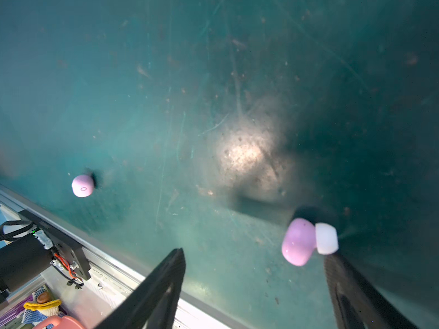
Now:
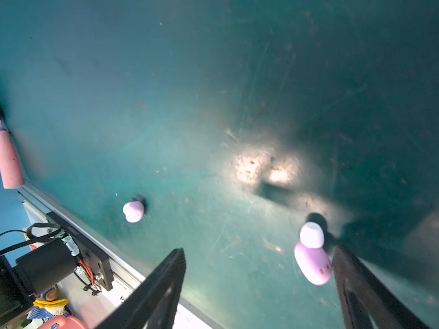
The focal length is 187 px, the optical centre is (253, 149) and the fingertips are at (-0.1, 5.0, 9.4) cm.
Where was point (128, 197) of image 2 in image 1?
[78, 173]
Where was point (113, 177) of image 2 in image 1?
[62, 155]
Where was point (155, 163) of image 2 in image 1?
[90, 128]
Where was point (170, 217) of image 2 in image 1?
[118, 186]
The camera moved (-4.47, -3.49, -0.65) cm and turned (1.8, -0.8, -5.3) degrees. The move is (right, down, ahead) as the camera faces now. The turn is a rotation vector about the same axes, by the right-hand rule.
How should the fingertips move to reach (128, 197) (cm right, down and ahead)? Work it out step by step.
Match in image 1: (78, 173)
Lens distortion: small
Corrected for the turn = (78, 173) rotated by (-1.8, 0.8, 5.3) degrees = (81, 163)
Shift in x = 81 - 128 = -47 px
Pixels from centre = 81 - 253 = -172 px
Depth = (focal length * move right - pixels from centre * move ahead) / shift = (187 * (-4.47) - (-172) * (-0.65)) / (-47) = (-835.89 - 111.8) / (-47) = -947.69 / (-47) = 20.2 cm
Right of the camera ≈ -13.6 cm
Down from the camera ≈ 4.9 cm
From the fingertips = (right, down, depth) - fingertips = (-13.6, 4.9, 20.2) - (-0.1, 5.0, 9.4) = (-13.5, -0.1, 10.8) cm
Between the fingers? no
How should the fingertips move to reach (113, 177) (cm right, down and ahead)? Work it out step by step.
Match in image 1: (62, 155)
Lens distortion: small
Corrected for the turn = (62, 155) rotated by (-1.8, 0.8, 5.3) degrees = (67, 143)
Shift in x = 67 - 113 = -46 px
Pixels from centre = 67 - 253 = -186 px
Depth = (focal length * move right - pixels from centre * move ahead) / shift = (187 * (-4.47) - (-186) * (-0.65)) / (-46) = (-835.89 - 120.9) / (-46) = -956.79 / (-46) = 20.8 cm
Right of the camera = (x - centre x) * depth / focal length = (113 - 253) * 20.8 / 187 = -15.6 cm
Down from the camera = (y - centre y) * depth / focal length = (177 - 149) * 20.8 / 187 = 3.1 cm
From the fingertips = (right, down, depth) - fingertips = (-15.6, 3.1, 20.8) - (-0.1, 5.0, 9.4) = (-15.5, -1.9, 11.4) cm
Between the fingers? no
